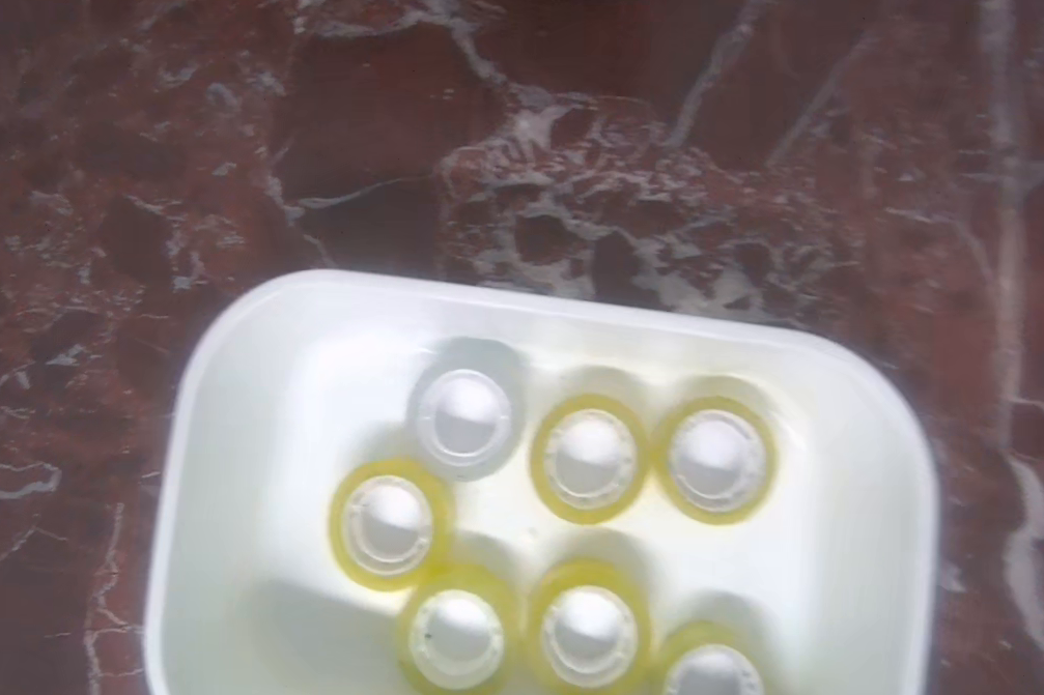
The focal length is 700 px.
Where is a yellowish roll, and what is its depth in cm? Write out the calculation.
Pixel: (389, 504)
Endpoints: (329, 524), (453, 524)
Apparent size = 453 - 329 = 124 px
Physical size ≈ 4.9 cm
Distance from the camera = focal length · physical size / apparent size = 700 · 4.9 / 124 = 27.7 cm
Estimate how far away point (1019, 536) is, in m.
0.275
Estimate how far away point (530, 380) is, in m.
0.291
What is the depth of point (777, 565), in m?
0.280
